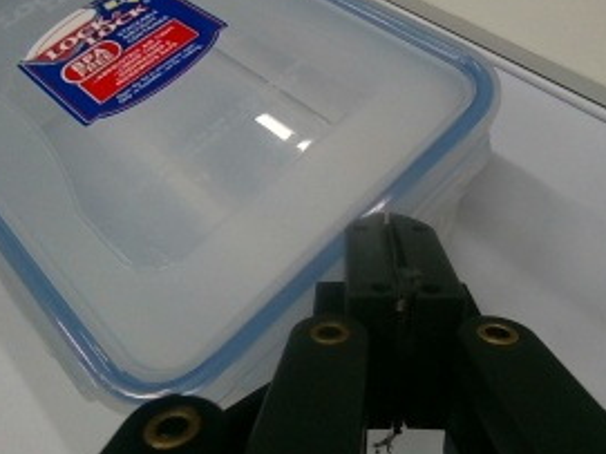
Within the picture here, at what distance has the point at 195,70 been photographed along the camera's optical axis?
0.726 ft

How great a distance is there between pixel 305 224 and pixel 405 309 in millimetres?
104

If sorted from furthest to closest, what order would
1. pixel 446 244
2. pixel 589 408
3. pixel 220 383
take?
pixel 446 244
pixel 220 383
pixel 589 408

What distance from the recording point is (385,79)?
0.203 m

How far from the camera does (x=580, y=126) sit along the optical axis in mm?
193

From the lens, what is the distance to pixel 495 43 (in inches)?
8.45

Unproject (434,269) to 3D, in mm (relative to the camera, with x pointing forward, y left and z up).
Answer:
(86, -24, -8)

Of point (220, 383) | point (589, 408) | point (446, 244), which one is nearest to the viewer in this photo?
point (589, 408)

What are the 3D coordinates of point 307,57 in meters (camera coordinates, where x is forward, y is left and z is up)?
(0.215, -0.002, 0.075)

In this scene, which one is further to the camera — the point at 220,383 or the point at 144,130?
the point at 144,130

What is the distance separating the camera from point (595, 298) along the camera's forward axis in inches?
6.17

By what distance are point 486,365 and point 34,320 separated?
0.558 ft

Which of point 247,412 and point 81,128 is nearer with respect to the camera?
point 247,412

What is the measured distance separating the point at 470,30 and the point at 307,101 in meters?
0.087

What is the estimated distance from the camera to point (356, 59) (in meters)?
0.210

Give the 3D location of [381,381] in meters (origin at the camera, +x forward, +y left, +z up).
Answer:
(0.080, -0.013, -0.026)

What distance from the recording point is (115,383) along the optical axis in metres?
0.138

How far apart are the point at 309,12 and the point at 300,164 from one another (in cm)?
8.0

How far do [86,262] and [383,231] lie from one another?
0.413ft

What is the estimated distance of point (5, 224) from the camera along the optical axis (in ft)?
0.640

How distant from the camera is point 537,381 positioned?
0.200 feet

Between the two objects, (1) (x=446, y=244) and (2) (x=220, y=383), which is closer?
(2) (x=220, y=383)

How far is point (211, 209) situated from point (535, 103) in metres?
0.144
